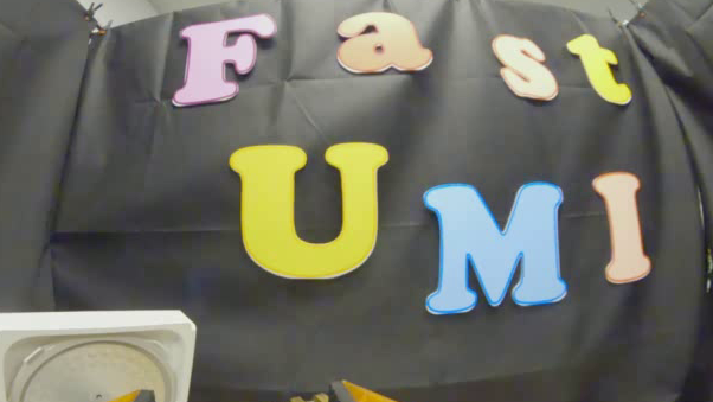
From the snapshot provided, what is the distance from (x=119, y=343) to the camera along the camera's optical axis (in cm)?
33.7

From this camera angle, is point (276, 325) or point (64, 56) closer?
point (276, 325)

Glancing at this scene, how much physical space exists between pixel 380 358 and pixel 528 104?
82.5 centimetres

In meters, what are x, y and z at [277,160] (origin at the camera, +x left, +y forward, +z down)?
(0.180, 0.863, -0.108)

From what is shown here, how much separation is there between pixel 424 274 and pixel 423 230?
0.109 m

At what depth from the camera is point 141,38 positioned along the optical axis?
1030 millimetres

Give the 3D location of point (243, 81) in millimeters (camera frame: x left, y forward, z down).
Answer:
(289, 956, -377)

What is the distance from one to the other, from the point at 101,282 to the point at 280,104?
0.698 meters

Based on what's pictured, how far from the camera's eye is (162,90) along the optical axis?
3.119 feet

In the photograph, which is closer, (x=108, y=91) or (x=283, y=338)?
(x=283, y=338)

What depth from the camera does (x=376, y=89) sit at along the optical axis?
0.947m

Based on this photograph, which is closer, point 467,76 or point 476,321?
point 476,321

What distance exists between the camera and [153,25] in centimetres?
105.6

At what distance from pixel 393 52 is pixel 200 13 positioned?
0.668 m

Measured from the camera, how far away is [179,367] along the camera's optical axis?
0.408m

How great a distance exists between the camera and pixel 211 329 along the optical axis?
766 mm

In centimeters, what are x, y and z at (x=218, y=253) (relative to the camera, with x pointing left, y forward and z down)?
(31.2, 81.3, 13.6)

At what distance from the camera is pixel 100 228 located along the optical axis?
80.5cm

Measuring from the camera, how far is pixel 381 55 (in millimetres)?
975

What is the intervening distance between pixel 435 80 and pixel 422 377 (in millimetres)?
820

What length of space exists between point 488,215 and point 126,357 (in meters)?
0.794
